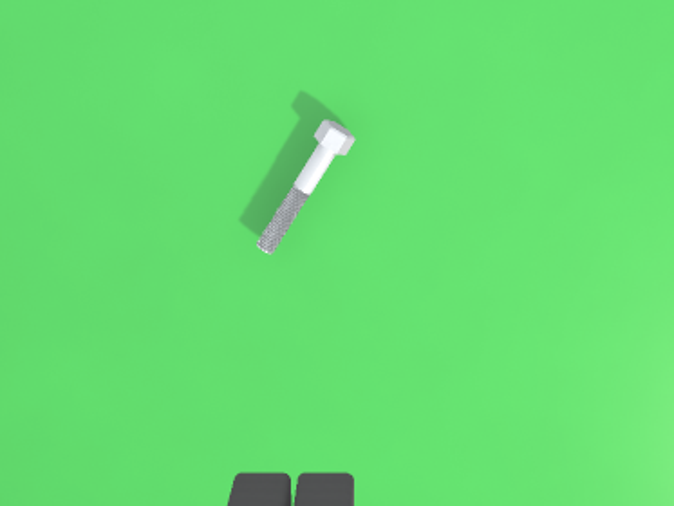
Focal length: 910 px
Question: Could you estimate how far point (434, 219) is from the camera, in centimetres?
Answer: Its depth is about 27.0 centimetres.

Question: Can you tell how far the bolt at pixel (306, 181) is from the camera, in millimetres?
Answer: The depth is 261 millimetres.

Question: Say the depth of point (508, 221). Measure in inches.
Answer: Maybe 10.6 inches.

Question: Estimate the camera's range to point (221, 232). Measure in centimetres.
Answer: Somewhere near 27.6 centimetres.

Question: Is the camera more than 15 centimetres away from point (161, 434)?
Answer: yep

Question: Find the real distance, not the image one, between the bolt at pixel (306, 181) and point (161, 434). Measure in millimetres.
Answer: Around 101 millimetres.

